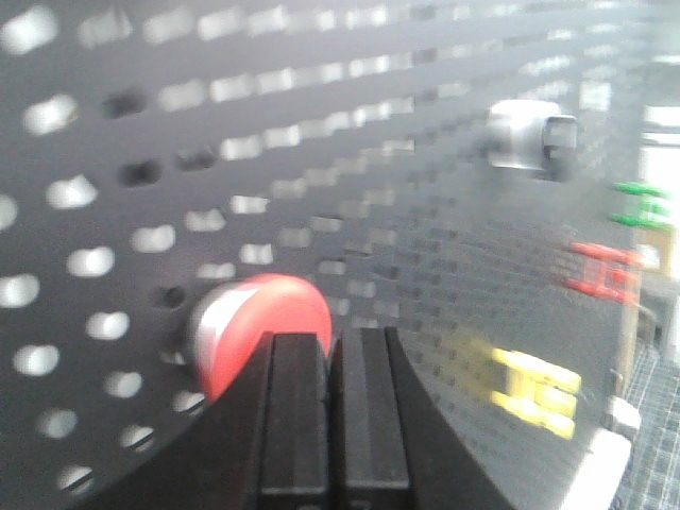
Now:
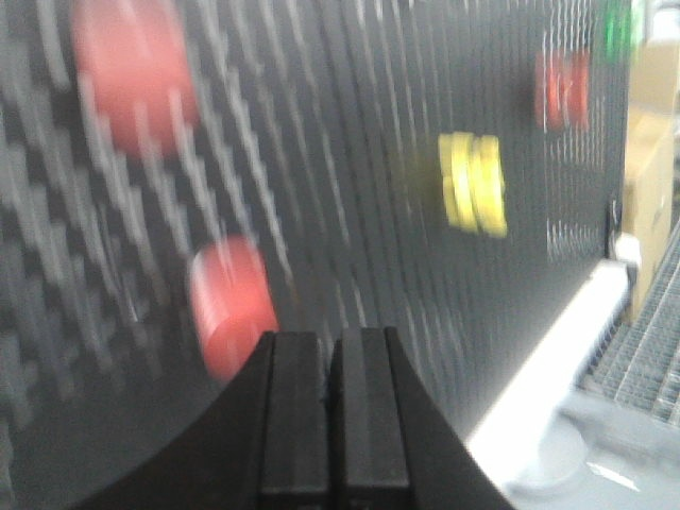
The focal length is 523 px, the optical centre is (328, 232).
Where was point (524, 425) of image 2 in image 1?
out of view
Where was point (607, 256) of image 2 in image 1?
[604, 426]
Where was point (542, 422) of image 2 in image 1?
out of view
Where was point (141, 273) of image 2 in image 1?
out of view
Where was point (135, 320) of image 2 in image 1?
out of view
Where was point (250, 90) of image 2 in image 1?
hidden
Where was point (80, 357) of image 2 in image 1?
out of view
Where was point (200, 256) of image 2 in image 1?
out of view
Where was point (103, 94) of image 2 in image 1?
hidden
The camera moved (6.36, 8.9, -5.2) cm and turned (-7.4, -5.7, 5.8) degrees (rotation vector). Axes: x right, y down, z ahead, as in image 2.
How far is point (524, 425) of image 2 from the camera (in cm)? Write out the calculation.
In image 1: out of view, so can't triangulate
Estimated depth: about 52.9 cm
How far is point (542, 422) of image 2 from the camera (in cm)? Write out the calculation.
In image 1: out of view, so can't triangulate
Estimated depth: about 53.8 cm
